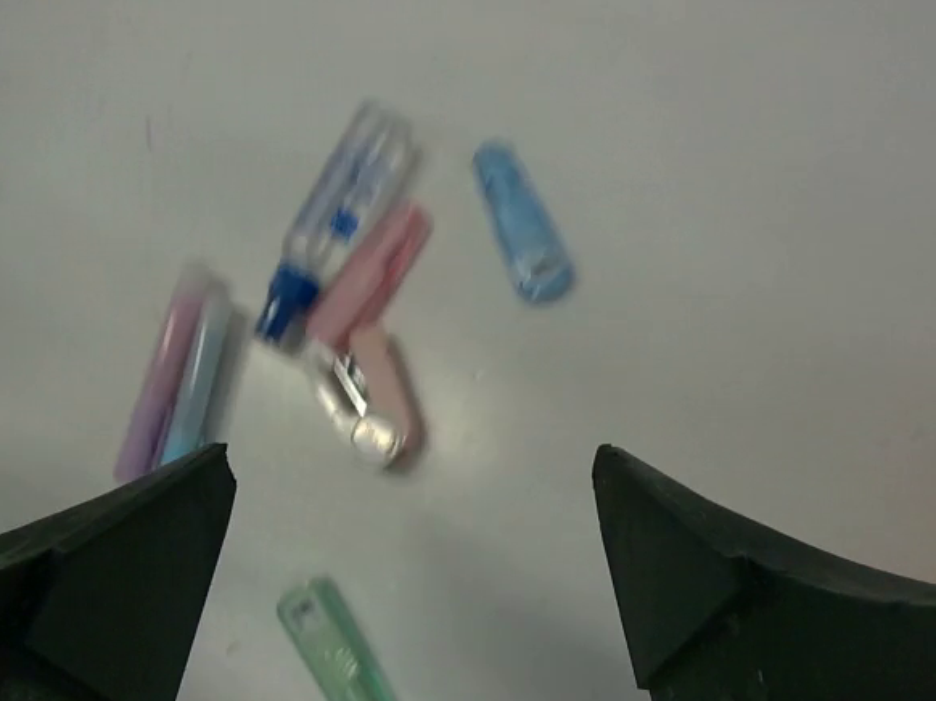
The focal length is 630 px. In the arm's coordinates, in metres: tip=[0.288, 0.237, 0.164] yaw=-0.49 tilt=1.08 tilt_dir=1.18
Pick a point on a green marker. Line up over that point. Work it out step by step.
Green marker: pixel (316, 616)
Where the gripper would land: (481, 483)
Offset right in the image ≈ -0.078 m
Offset up in the image ≈ -0.062 m
Image right, in the arm's axes = (cos(yaw), sin(yaw)) = (cos(-0.49), sin(-0.49)) = (0.882, -0.471)
Image up, in the arm's axes = (-sin(yaw), cos(yaw)) = (0.471, 0.882)
Move = offset right * image right + offset up * image up = -0.078 * (0.882, -0.471) + (-0.062) * (0.471, 0.882) = (-0.098, -0.018) m
Target = tip + move = (0.288, 0.237) + (-0.098, -0.018) = (0.190, 0.219) m
Distance to move = sqrt((-0.098)^2 + (-0.018)^2) = 0.100 m
Lined up already (within 0.02 m)? 0.100 >= 0.02, so no
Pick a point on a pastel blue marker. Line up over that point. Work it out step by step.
Pastel blue marker: pixel (534, 251)
Where the gripper would land: (481, 483)
Offset right in the image ≈ 0.028 m
Offset up in the image ≈ 0.108 m
Image right, in the arm's axes = (cos(yaw), sin(yaw)) = (cos(-0.49), sin(-0.49)) = (0.882, -0.471)
Image up, in the arm's axes = (-sin(yaw), cos(yaw)) = (0.471, 0.882)
Move = offset right * image right + offset up * image up = 0.028 * (0.882, -0.471) + 0.108 * (0.471, 0.882) = (0.076, 0.082) m
Target = tip + move = (0.288, 0.237) + (0.076, 0.082) = (0.364, 0.319) m
Distance to move = sqrt(0.076^2 + 0.082^2) = 0.112 m
Lined up already (within 0.02 m)? 0.112 >= 0.02, so no
